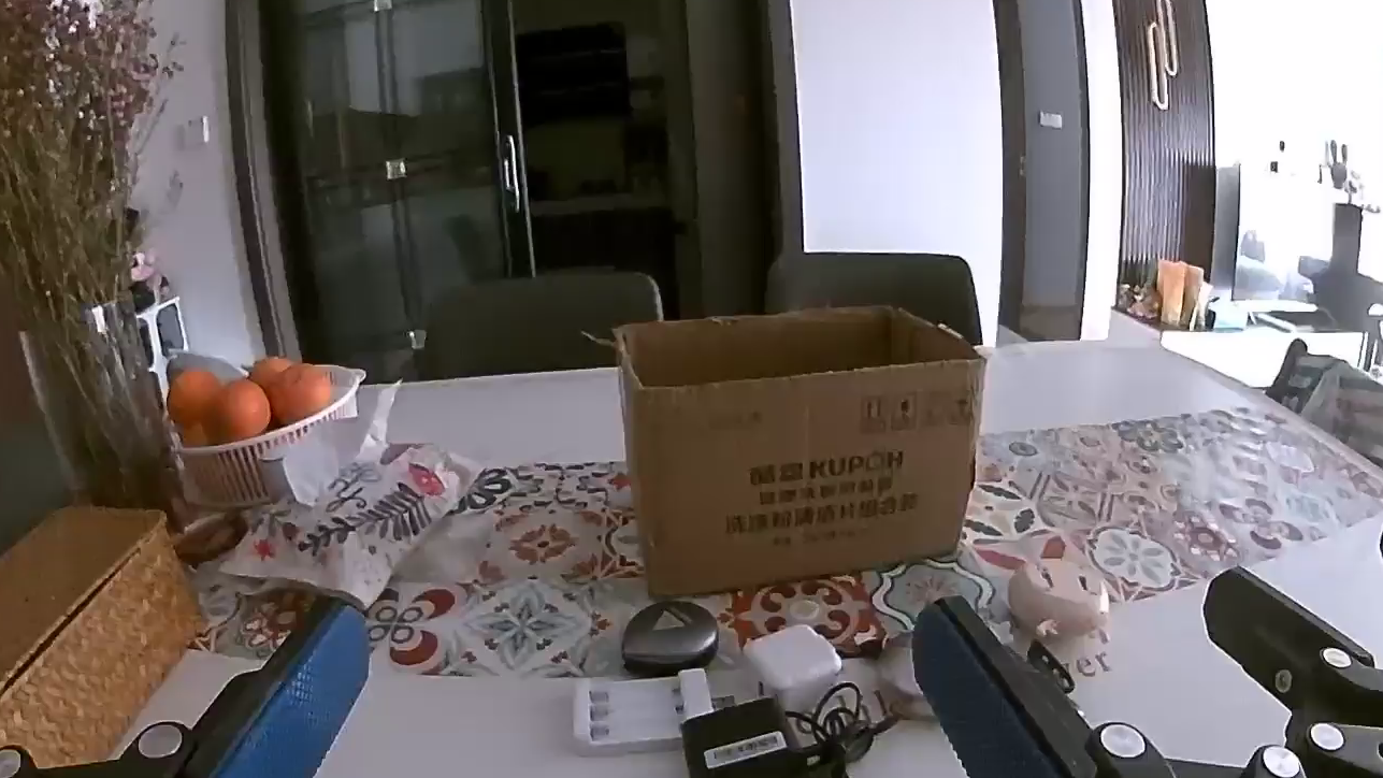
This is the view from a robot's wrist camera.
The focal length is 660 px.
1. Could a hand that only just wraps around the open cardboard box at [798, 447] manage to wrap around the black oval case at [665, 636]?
Yes.
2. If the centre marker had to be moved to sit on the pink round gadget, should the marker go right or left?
Right.
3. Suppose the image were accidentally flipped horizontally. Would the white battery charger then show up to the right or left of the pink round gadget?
Right.
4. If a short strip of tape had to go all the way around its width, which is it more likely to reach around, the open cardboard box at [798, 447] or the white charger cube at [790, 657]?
The white charger cube.
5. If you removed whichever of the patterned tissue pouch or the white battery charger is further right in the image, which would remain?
The patterned tissue pouch.
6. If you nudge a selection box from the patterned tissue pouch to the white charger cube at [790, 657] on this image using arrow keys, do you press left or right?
Right.
